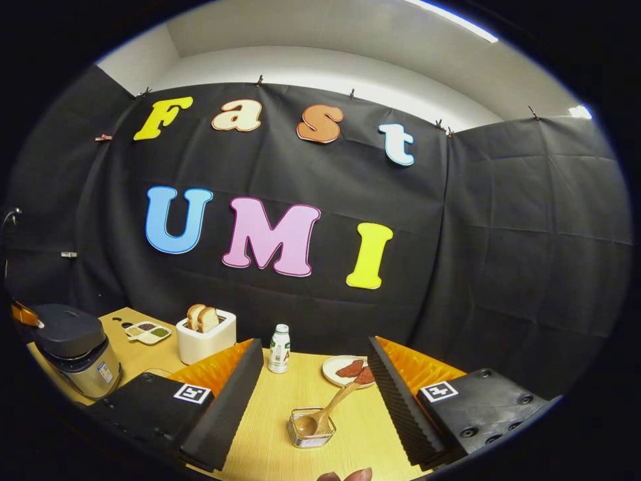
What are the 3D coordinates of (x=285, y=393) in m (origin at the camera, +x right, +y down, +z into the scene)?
(-0.094, 0.478, 0.441)

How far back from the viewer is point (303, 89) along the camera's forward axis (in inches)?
34.19

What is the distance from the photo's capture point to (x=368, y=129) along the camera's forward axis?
94.1cm

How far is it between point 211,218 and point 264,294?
0.41 m

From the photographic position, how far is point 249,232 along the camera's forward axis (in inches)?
32.19

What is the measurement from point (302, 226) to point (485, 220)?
84.6cm

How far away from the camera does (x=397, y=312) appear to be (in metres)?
0.92

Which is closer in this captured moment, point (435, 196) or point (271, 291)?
point (271, 291)

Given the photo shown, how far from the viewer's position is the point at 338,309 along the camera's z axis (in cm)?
86.5

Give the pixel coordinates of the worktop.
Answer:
[280,434]

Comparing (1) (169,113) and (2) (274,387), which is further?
(1) (169,113)

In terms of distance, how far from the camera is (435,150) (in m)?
1.00

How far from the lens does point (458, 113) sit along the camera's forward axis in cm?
110.9

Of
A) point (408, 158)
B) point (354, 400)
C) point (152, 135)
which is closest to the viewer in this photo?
point (354, 400)

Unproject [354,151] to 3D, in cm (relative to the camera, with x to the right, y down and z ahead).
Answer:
(15.9, -47.3, 91.8)

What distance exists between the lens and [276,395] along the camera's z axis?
425 mm

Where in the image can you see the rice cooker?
(73, 347)

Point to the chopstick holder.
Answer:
(312, 428)

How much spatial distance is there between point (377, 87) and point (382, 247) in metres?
1.21

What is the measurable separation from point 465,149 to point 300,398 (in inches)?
58.95
